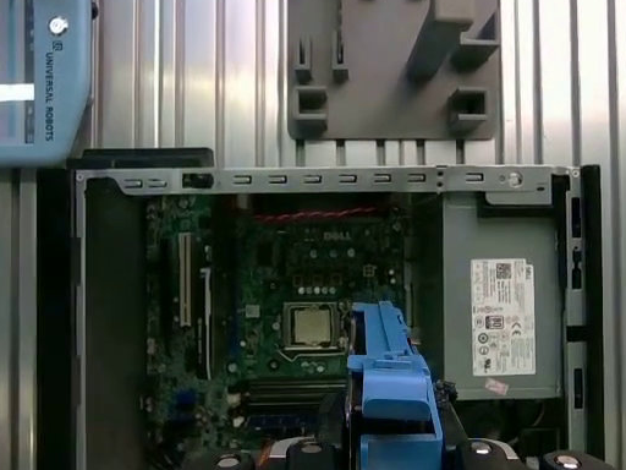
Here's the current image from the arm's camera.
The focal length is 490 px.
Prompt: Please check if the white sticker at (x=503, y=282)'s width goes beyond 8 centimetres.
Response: No.

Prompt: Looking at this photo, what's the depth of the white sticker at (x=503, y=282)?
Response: Looking through the camera, the white sticker at (x=503, y=282) is about 32.3 centimetres away.

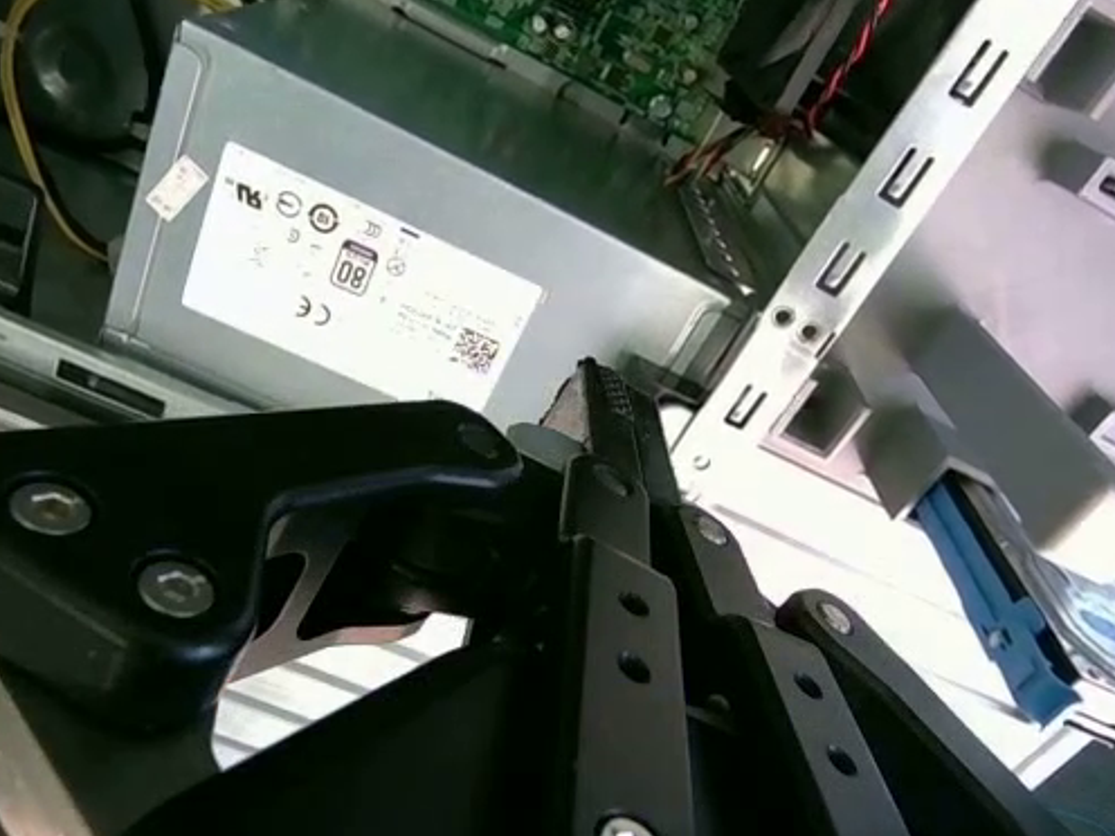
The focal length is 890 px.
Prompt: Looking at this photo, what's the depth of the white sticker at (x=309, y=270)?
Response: Looking through the camera, the white sticker at (x=309, y=270) is about 20.9 centimetres away.

